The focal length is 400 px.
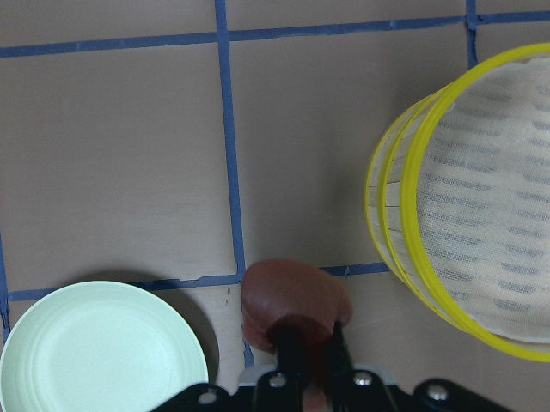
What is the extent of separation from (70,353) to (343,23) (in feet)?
1.397

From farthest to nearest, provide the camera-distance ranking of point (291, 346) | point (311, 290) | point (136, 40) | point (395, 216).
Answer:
point (136, 40) > point (395, 216) > point (311, 290) > point (291, 346)

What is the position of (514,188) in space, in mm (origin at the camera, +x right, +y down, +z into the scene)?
(189, -15, 318)

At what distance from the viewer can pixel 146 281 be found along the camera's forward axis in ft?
1.316

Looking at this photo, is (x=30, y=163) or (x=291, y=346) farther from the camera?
(x=30, y=163)

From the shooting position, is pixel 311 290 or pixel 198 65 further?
pixel 198 65

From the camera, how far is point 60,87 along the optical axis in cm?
39.0

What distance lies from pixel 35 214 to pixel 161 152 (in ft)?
0.457

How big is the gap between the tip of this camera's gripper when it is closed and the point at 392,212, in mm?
185

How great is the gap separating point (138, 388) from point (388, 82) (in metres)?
0.396

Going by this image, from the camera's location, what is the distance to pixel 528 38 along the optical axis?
397 mm

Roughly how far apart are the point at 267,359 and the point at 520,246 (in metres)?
0.255

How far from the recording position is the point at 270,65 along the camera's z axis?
39.3 centimetres

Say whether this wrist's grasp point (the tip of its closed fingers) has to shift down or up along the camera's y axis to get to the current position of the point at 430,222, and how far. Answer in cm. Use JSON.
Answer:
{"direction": "up", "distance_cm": 4.5}

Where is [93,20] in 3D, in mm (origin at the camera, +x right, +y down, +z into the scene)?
(-180, -183, 388)

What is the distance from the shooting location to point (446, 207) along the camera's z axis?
12.63 inches

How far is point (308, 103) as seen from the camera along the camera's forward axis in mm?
396

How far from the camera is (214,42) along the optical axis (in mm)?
391

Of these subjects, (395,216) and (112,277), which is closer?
(395,216)

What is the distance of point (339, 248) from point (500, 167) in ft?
0.529

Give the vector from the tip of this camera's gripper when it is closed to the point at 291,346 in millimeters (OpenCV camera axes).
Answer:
(-7, -9, -21)

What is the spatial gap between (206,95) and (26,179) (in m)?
0.197

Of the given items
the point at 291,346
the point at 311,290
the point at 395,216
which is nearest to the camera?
the point at 291,346

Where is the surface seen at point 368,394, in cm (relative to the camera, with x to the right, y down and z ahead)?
(2.5, 5.1, 10.9)

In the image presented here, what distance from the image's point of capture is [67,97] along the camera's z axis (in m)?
0.391

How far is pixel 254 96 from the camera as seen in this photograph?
395 millimetres

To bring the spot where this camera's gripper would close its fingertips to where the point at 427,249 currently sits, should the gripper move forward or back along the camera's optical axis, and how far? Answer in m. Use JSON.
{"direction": "forward", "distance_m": 0.160}
